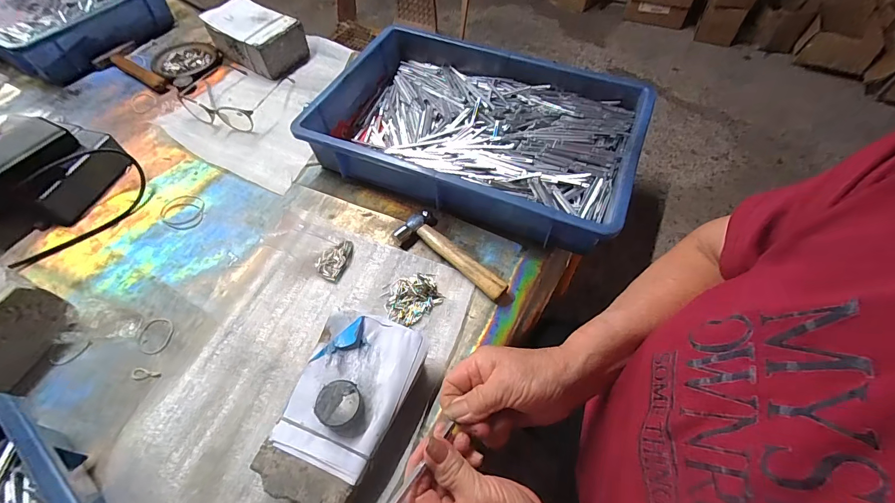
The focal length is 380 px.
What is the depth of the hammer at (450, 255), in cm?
47.9
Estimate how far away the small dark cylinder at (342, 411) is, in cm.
33.7
